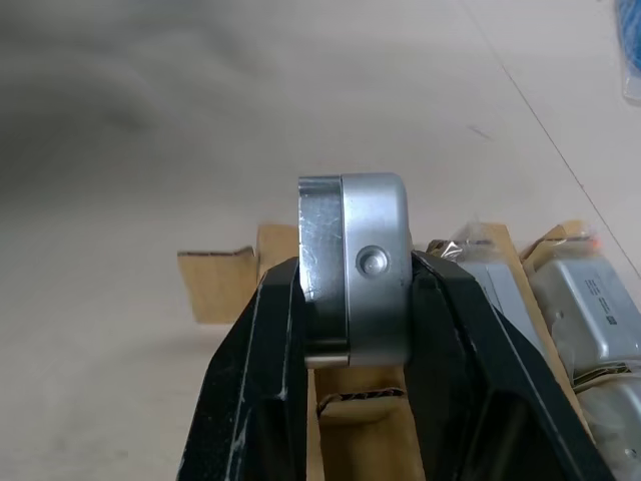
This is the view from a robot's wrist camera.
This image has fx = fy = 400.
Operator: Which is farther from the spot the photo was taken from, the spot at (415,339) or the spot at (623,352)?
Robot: spot at (623,352)
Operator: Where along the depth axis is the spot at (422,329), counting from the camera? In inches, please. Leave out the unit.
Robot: 3.0
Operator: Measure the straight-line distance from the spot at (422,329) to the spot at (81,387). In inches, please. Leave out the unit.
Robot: 5.1
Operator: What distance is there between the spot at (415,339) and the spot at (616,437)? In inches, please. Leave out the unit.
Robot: 3.5
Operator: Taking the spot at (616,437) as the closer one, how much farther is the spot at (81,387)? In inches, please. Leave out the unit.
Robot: 0.9
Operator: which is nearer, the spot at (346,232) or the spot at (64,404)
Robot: spot at (346,232)
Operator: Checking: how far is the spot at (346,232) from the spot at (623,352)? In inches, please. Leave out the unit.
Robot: 4.5
